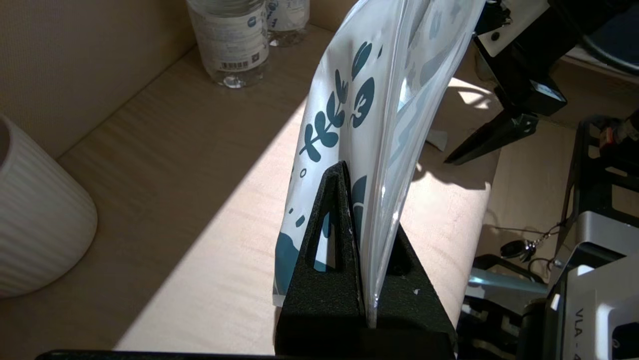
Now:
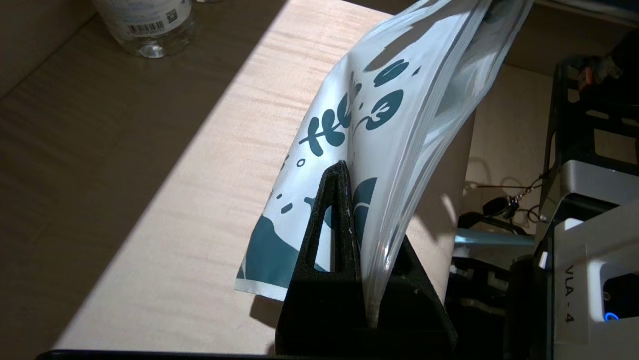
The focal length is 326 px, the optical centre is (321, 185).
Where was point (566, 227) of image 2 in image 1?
[579, 272]
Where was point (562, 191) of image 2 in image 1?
[578, 239]
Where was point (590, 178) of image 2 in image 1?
[605, 230]
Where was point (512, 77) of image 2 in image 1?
[539, 128]
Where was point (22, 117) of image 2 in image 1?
[131, 125]
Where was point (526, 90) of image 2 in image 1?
[553, 142]
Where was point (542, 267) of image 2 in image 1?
[554, 308]
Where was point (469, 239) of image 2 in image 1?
[485, 281]
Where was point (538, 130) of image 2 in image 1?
[563, 182]
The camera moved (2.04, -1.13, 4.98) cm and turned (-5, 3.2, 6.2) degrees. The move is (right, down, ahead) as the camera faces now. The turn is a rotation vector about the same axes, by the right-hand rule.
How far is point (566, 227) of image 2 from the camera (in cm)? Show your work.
Match in image 1: (579, 272)
Lens distortion: small
Without the rotation = (579, 272) rotated by (5, -3.2, -6.2) degrees = (553, 214)
Shift in x = 553 - 566 = -13 px
Pixels from centre = 553 - 321 = 232 px
Depth = (focal length × move right - pixels from centre × move ahead) / shift = (326 × 2.04 - 232 × 4.98) / (-13) = (665.04 - 1155.36) / (-13) = -490.32 / (-13) = 37.7 cm
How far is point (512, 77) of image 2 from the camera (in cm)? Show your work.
Match in image 1: (539, 128)
Lens distortion: small
Without the rotation = (539, 128) rotated by (5, -3.2, -6.2) degrees = (509, 79)
Shift in x = 509 - 512 = -3 px, too small to triangulate
Estimated depth ≈ 138.1 cm
